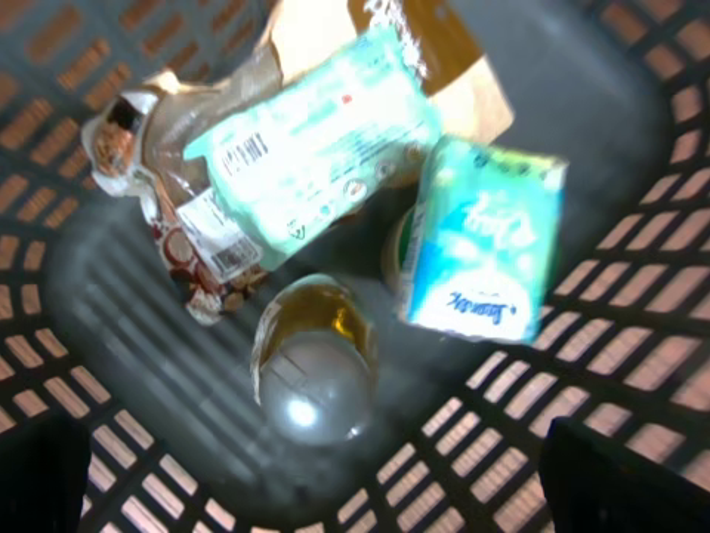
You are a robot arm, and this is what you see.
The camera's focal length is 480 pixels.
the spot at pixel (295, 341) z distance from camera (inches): 5.2
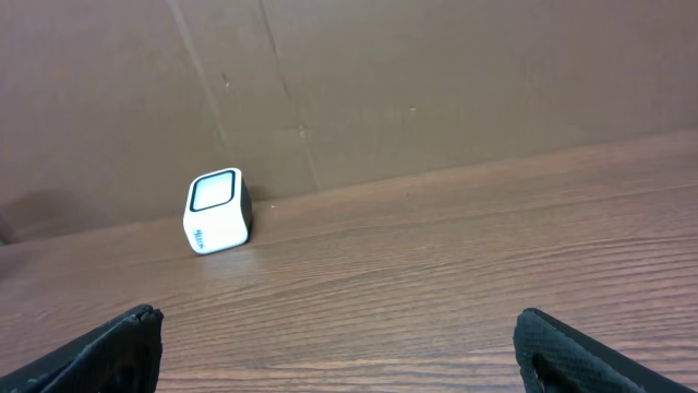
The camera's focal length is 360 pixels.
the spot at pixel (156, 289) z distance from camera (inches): 19.1
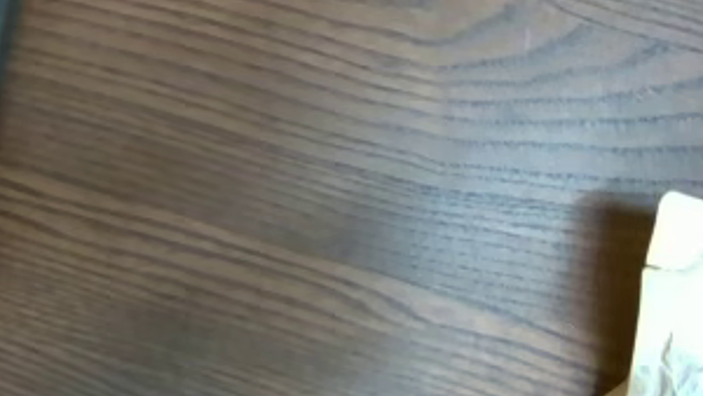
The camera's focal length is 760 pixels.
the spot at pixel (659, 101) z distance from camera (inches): 12.7
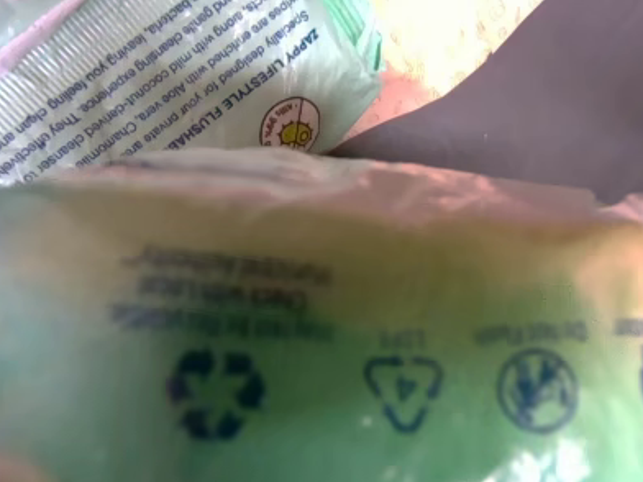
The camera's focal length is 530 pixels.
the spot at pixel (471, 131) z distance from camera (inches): 5.5
